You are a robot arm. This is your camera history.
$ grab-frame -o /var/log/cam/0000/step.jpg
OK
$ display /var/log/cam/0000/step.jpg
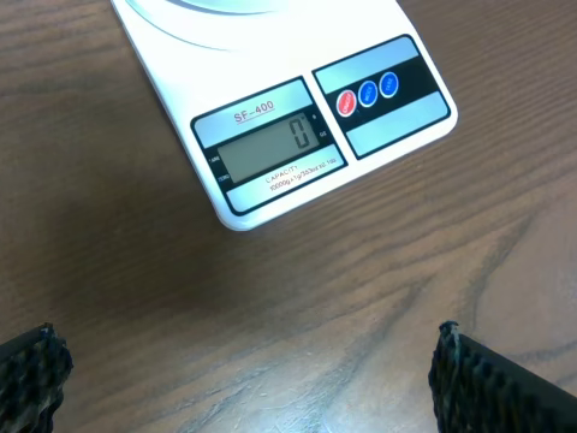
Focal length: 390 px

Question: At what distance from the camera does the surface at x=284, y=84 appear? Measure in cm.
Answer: 20.9 centimeters

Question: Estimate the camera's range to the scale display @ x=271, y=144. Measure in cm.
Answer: 20.2 centimeters

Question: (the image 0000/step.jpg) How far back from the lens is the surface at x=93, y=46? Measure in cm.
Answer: 21.6 centimeters

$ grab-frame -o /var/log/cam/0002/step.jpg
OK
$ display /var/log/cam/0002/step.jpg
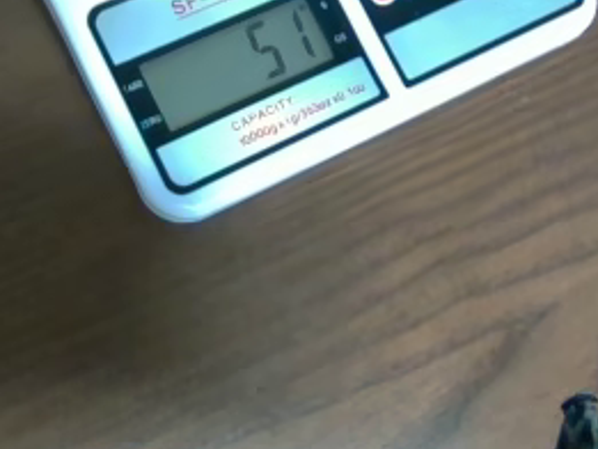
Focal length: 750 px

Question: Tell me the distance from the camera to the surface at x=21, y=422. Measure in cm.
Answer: 18.3 centimeters

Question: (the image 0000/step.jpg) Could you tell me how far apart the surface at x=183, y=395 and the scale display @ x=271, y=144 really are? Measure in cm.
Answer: 12.9 centimeters

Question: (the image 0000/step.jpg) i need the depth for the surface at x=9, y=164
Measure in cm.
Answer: 19.0 centimeters

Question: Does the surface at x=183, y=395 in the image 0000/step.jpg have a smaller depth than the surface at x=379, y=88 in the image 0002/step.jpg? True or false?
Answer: true

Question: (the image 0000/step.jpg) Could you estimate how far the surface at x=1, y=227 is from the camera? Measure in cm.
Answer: 18.2 centimeters

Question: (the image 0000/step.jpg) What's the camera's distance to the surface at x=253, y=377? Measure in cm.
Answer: 18.7 centimeters

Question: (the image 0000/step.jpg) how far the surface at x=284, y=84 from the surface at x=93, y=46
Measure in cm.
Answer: 11.5 centimeters

